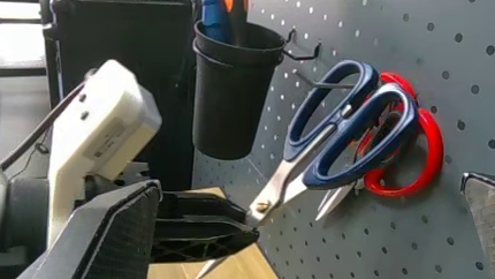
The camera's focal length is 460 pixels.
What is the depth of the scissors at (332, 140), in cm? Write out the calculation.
True size ≈ 12.6 cm
Endpoints: (249, 224), (390, 83)
Size in the image = √((390 - 249)² + (224 - 83)²) = 199 px
Distance from the camera = focal length · true size / size in the image = 460 · 12.6 / 199 = 29.1 cm
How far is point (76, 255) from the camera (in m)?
0.072
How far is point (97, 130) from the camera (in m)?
0.197
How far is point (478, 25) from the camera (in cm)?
25.8
